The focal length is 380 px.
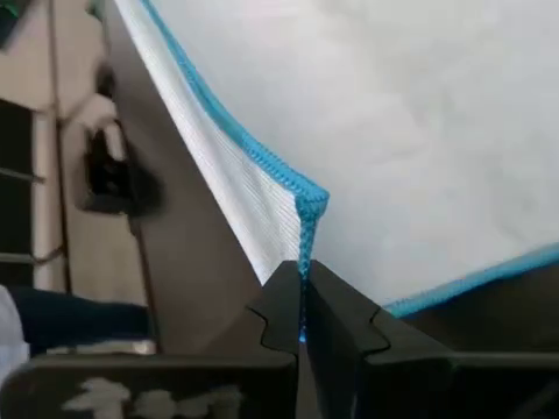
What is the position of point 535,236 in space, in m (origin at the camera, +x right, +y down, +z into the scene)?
(0.112, 0.012, 0.170)

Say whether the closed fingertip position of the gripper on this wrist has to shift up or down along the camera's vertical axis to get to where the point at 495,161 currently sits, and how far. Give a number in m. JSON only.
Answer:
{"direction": "up", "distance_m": 0.042}

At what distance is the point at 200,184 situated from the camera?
0.291 meters

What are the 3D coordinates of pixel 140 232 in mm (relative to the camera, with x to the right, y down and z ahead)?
(-122, 20, 325)

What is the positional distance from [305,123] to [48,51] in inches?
119.20

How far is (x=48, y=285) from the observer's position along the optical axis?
202.0cm

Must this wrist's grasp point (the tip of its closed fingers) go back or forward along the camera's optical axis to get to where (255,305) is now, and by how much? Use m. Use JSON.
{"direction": "back", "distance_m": 0.035}

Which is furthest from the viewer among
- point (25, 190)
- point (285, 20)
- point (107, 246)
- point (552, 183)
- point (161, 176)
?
point (25, 190)

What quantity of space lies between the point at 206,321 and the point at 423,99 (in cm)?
19.9

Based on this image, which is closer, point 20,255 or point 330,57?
point 330,57

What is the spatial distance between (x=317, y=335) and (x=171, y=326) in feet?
0.749

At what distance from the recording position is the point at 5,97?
2514 millimetres

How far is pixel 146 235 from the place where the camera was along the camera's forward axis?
1.045ft

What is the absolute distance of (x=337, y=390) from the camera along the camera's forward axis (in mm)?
71

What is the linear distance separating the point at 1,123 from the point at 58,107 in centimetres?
33.5

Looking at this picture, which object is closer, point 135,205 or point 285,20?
point 285,20

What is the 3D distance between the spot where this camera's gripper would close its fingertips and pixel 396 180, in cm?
11.9

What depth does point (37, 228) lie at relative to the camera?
213.3cm

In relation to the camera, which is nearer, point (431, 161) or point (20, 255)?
point (431, 161)

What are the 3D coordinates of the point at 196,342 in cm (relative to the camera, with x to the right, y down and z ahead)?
(-6.0, 9.6, 26.7)

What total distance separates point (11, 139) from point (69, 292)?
1042mm

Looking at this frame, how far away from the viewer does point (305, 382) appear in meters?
0.215

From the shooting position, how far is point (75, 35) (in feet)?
7.818

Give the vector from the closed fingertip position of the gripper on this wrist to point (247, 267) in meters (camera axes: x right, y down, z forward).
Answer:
(-0.027, 0.020, 0.144)

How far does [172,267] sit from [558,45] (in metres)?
0.270

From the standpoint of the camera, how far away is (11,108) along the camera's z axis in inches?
88.85

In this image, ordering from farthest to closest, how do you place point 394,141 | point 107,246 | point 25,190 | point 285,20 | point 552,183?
point 25,190 → point 107,246 → point 285,20 → point 394,141 → point 552,183
